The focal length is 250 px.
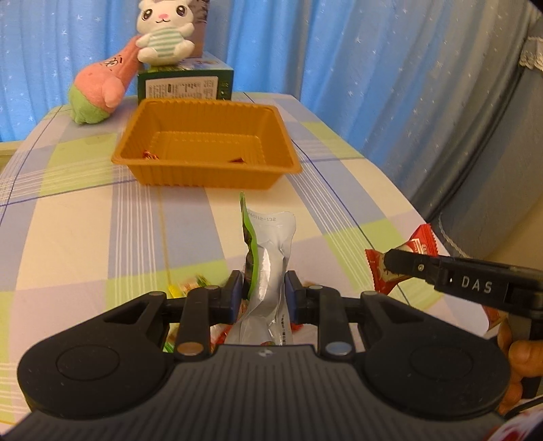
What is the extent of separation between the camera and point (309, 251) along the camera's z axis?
0.338 m

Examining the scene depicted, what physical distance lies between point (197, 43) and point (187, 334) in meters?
0.651

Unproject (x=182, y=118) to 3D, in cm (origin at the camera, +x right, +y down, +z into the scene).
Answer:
(-16.3, -18.9, 45.8)

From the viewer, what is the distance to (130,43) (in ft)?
1.477

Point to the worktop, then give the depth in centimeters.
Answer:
(85, 221), 29.3 centimeters

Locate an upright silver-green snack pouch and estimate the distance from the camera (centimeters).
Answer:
(268, 258), 14.9 centimeters

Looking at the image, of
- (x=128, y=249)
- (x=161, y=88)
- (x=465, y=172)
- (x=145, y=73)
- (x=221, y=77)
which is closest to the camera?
(x=128, y=249)

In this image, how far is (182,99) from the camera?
0.441 metres

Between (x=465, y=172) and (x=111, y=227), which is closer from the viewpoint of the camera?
(x=111, y=227)

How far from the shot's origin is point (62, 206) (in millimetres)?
298

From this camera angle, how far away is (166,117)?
449 mm

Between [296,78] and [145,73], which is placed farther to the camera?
[296,78]

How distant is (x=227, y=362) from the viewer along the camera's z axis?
0.180 feet

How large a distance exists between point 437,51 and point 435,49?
0.050 feet

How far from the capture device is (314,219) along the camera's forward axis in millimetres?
384

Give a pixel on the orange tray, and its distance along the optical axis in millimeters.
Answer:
[207, 146], 457 millimeters

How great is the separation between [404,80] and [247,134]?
0.771 meters

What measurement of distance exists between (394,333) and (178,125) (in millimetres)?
501

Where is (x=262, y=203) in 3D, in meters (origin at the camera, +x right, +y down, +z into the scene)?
(-0.003, -0.017, 0.388)

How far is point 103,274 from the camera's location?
9.84 inches
